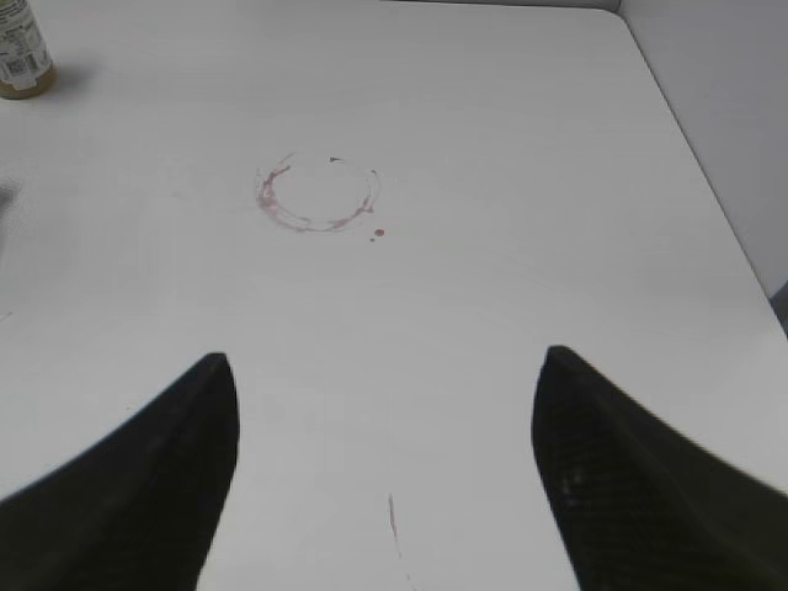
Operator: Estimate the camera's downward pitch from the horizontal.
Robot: 54 degrees
